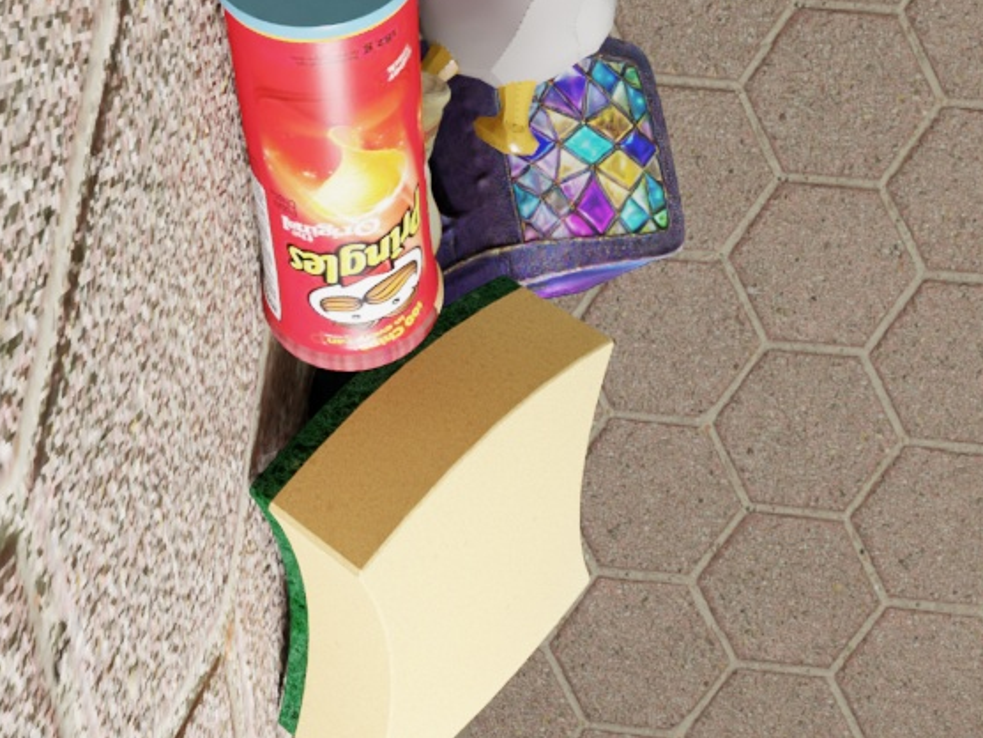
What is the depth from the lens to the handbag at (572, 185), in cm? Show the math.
Edge pixels: (606, 38), (606, 282)
True size parallel to the image plane ~ 18.6 cm
Size in pixels = 282 - 38 = 244 px
Focal length ~ 1620 px
Distance from the camera = focal length * true size / size in pixels = 1620 * 18.6 / 244 = 123.5 cm
